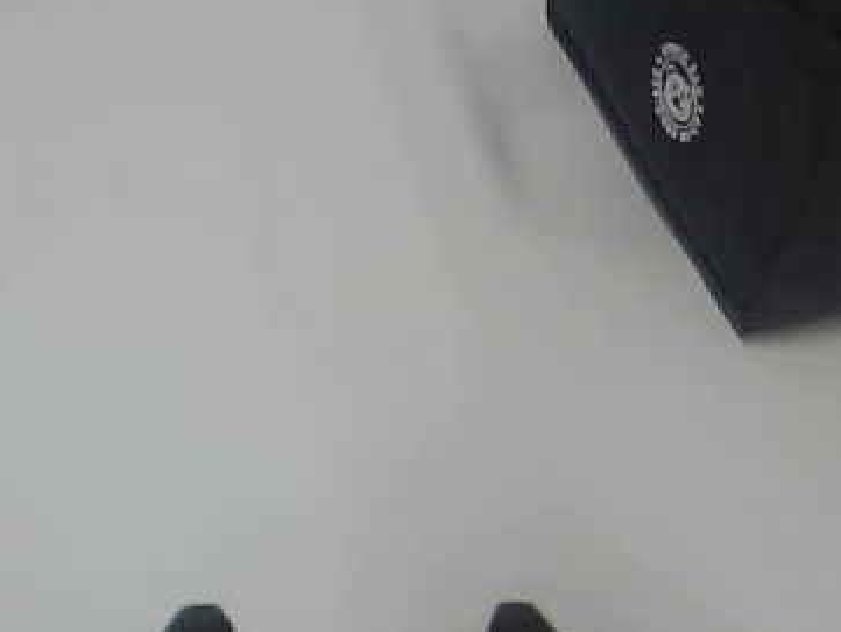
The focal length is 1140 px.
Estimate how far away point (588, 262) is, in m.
0.452
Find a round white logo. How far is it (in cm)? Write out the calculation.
Position in the image: (676, 78)
Edge pixels: (679, 45), (679, 141)
Span in the image = 141 - 45 = 96 px
Actual span: about 3.4 cm
Depth = focal length * actual span / span in the image = 1140 * 3.4 / 96 = 40.4 cm
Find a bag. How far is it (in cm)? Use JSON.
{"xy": [823, 50], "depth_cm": 34.3}
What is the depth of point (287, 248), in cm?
48.6
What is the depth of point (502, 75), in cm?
52.1
